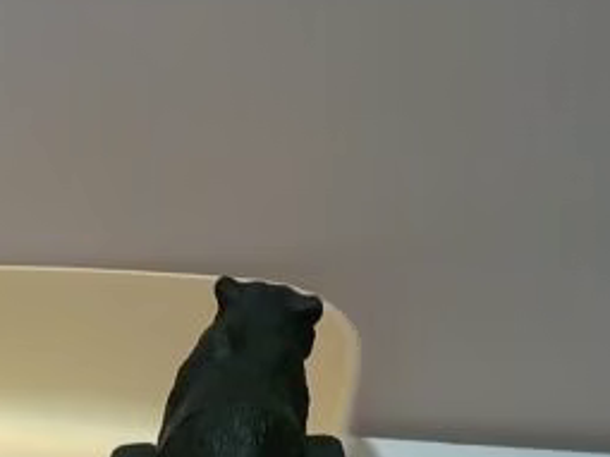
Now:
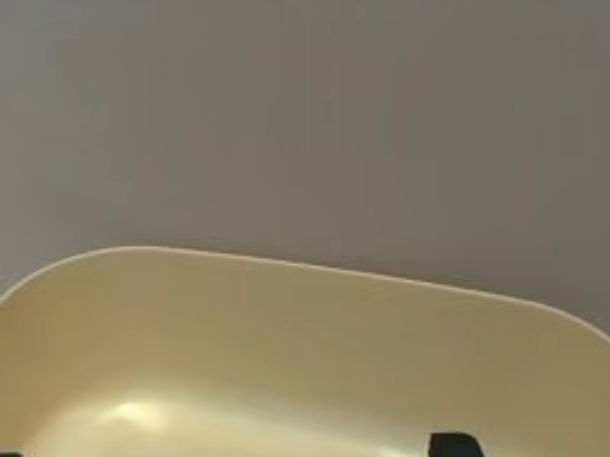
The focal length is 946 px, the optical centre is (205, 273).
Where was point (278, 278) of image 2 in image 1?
[47, 283]
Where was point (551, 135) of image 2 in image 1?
[253, 128]
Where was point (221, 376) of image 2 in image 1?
[12, 383]
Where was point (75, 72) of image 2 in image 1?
out of view
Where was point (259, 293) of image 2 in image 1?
[32, 299]
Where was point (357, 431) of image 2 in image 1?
[138, 422]
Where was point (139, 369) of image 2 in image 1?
out of view
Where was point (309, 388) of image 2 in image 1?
[91, 386]
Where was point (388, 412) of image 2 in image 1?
[163, 400]
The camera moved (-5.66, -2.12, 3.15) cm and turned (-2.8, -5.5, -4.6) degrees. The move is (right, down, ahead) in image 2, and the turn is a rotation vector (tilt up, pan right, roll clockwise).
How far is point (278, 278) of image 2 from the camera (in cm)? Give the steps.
Match in image 1: (47, 283)
Lens distortion: small
With the camera's turn undone = (47, 283) rotated by (2.8, 5.5, 4.6) degrees = (141, 228)
Disparity in x = 141 - 278 = -137 px
Pixels from centre = 141 - 205 = -64 px
Depth = (focal length × move right - pixels from centre × move ahead) / disparity = (946 × (-5.66) - (-64) × 3.15) / (-137) = (-5354.36 - (-201.6)) / (-137) = -5152.76 / (-137) = 37.6 cm
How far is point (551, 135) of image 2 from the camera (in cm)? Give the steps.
Match in image 1: (253, 128)
Lens distortion: small
With the camera's turn undone = (253, 128) rotated by (2.8, 5.5, 4.6) degrees = (359, 87)
Disparity in x = 359 - 551 = -192 px
Pixels from centre = 359 - 205 = 154 px
Depth = (focal length × move right - pixels from centre × move ahead) / disparity = (946 × (-5.66) - 154 × 3.15) / (-192) = (-5354.36 - 485.1) / (-192) = -5839.46 / (-192) = 30.4 cm
